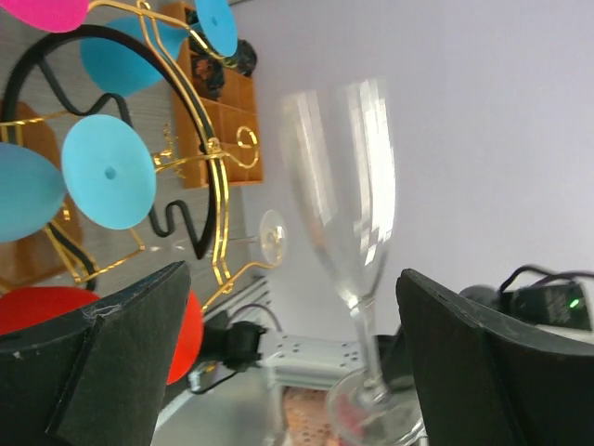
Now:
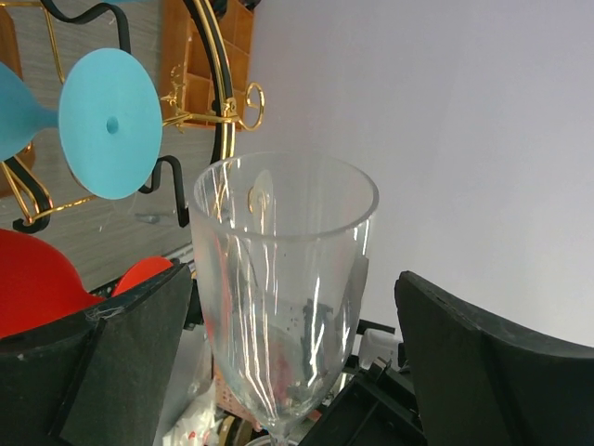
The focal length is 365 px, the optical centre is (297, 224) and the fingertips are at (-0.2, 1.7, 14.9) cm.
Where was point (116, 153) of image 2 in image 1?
[116, 193]
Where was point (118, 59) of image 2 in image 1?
[106, 123]
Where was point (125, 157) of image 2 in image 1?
[125, 196]
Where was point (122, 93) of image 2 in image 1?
[114, 148]
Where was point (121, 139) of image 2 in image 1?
[119, 182]
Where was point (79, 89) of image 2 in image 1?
[76, 148]
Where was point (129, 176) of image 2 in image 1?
[131, 208]
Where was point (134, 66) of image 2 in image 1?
[120, 126]
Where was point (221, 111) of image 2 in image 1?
[206, 150]
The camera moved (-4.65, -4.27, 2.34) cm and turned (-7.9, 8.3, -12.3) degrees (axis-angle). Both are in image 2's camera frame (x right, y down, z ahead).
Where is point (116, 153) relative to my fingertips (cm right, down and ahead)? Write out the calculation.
Same point in image 1: (116, 193)
Lens distortion: small
With the camera's turn undone = (116, 193) rotated by (7.9, -8.3, 12.3) degrees = (56, 87)
Disparity in y = 87 - 153 = -66 px
Pixels from centre = 87 - 224 = -137 px
Depth = (focal length × move down - pixels from centre × move ahead) / disparity = (365 × (-4.27) - (-137) × 2.34) / (-66) = (-1558.55 - (-320.58)) / (-66) = -1237.97 / (-66) = 18.8 cm
Right of the camera = (x - centre x) × depth / focal length = (116 - 297) × 18.8 / 365 = -9.3 cm
Down from the camera = (y - centre y) × depth / focal length = (153 - 224) × 18.8 / 365 = -3.7 cm
From the fingertips = (right, down, depth) - fingertips = (-9.3, -3.7, 18.8) - (-0.2, 1.7, 14.9) = (-9.1, -5.4, 3.9) cm
Between the fingers? no
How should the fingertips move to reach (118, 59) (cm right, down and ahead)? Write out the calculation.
Same point in image 1: (106, 123)
Lens distortion: small
With the camera's turn undone = (106, 123) rotated by (7.9, -8.3, 12.3) degrees = (55, 2)
Disparity in x = 55 - 118 = -63 px
Pixels from centre = 55 - 297 = -242 px
Depth = (focal length × move right - pixels from centre × move ahead) / disparity = (365 × (-4.65) - (-242) × 2.34) / (-63) = (-1697.25 - (-566.28)) / (-63) = -1130.97 / (-63) = 18.0 cm
Right of the camera ≈ -8.9 cm
Down from the camera ≈ -8.2 cm
From the fingertips = (right, down, depth) - fingertips = (-8.9, -8.2, 18.0) - (-0.2, 1.7, 14.9) = (-8.7, -9.9, 3.1) cm
Between the fingers? no
